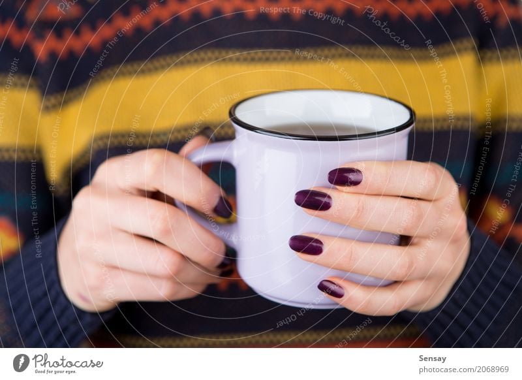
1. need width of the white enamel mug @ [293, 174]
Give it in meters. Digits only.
0.100
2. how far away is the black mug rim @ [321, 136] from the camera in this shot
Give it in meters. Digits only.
0.304
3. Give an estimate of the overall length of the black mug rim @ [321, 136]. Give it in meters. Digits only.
0.083
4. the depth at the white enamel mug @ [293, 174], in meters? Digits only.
0.317
